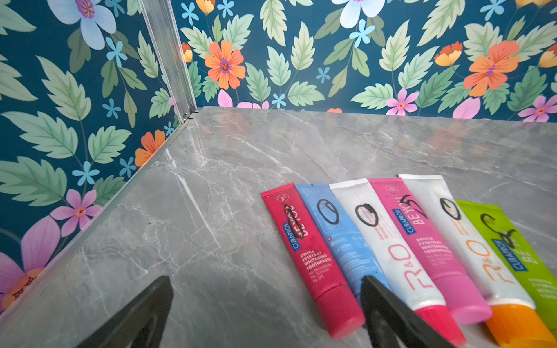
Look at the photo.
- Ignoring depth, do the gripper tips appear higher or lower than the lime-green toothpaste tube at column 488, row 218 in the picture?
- Lower.
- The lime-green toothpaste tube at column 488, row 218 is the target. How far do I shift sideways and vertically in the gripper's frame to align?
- Right: 22.7 centimetres / down: 4.1 centimetres.
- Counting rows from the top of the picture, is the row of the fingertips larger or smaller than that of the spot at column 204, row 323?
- Smaller.
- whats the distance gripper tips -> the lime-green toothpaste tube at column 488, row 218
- 25.1 centimetres.
